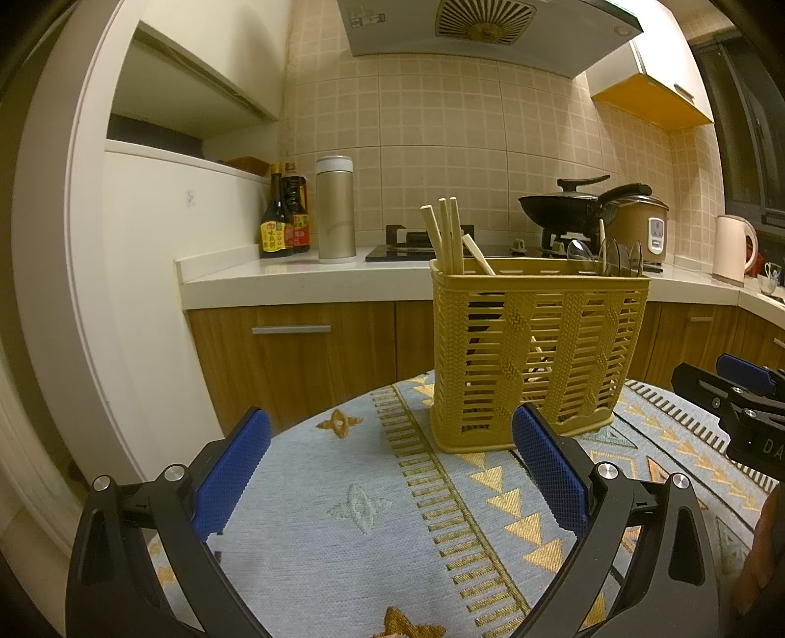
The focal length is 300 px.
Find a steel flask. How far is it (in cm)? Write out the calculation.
Location: (336, 216)
Edges: (315, 210), (354, 208)
Span in pixels = sqrt((354 - 315)^2 + (210 - 208)^2) = 39 px
Physical span: about 7.1 cm
Depth = focal length * physical span / span in pixels = 300 * 7.1 / 39 = 54.6 cm
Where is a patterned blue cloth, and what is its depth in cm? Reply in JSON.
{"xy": [343, 516], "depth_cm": 17.4}
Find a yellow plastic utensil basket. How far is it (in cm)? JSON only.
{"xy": [535, 358], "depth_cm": 19.6}
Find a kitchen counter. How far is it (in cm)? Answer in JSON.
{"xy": [294, 275], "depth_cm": 44.9}
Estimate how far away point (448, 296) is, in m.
0.185
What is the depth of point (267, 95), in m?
0.708
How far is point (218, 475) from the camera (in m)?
0.066
